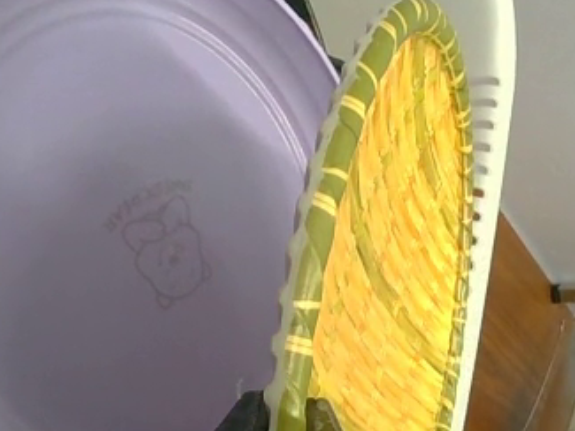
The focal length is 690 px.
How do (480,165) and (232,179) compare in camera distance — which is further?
(480,165)

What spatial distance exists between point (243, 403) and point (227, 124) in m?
0.149

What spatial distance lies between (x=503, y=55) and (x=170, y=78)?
177 millimetres

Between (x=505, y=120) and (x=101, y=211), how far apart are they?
20.2 centimetres

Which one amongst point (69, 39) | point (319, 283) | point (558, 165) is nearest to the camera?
point (319, 283)

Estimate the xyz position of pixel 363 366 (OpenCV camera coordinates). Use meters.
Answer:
(0.020, 0.039, 0.174)

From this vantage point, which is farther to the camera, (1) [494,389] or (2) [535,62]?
(1) [494,389]

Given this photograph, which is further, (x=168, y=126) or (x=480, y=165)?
(x=480, y=165)

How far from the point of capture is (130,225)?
229 mm

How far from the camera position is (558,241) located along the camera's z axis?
0.716 m

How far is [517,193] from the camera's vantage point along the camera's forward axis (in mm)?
664

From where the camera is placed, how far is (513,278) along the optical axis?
2.294 feet

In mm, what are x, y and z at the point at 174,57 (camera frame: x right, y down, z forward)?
(-38, -53, 243)

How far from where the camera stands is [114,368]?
216mm

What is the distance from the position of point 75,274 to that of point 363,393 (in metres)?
0.096

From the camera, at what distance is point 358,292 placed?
0.556 feet

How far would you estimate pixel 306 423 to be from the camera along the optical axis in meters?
0.118

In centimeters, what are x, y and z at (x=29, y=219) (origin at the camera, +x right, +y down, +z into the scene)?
(-7.3, 0.2, 20.1)

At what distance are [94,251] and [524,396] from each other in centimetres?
60.5

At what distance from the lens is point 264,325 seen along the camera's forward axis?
262 millimetres

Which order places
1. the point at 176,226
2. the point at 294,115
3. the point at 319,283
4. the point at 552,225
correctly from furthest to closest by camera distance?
the point at 552,225
the point at 294,115
the point at 176,226
the point at 319,283

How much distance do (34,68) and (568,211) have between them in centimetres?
58.4

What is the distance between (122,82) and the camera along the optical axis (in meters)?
0.227
